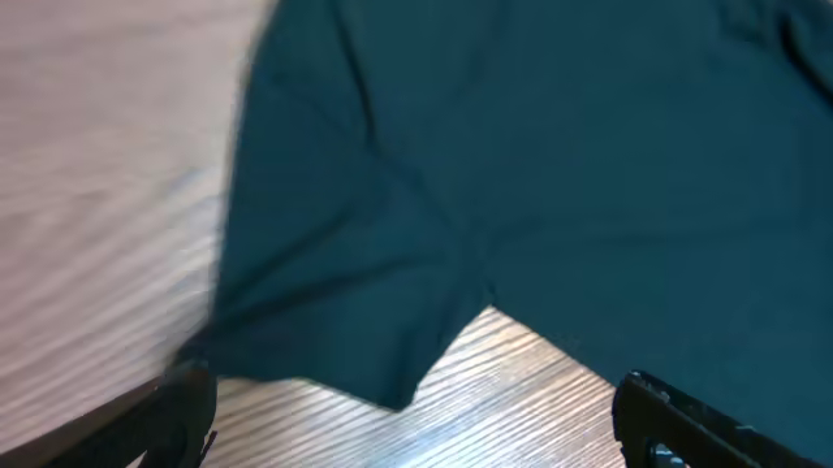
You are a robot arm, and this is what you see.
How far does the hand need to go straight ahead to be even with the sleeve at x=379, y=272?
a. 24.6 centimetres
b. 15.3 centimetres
b
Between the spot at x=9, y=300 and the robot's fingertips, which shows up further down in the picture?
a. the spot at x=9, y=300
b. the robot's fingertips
b
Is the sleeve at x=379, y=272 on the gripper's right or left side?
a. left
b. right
a
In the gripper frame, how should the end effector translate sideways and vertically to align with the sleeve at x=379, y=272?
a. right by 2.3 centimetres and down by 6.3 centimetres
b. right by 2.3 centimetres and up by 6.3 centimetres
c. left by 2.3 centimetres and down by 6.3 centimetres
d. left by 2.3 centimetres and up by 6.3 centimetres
c
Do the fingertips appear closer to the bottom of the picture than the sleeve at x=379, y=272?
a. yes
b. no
a
